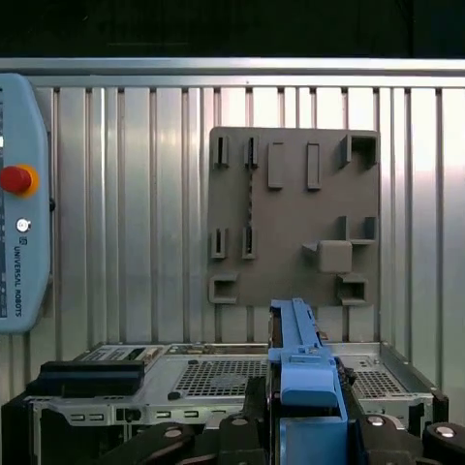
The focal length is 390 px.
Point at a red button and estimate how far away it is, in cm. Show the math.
Pixel: (15, 179)
Edges: (15, 167), (15, 193)
Size in the image = 193 - 167 = 26 px
Actual size: about 2.8 cm
Depth = focal length * actual size / size in the image = 390 * 2.8 / 26 = 42.0 cm
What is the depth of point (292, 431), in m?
0.115
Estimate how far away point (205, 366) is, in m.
0.390
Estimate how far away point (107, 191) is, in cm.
47.0
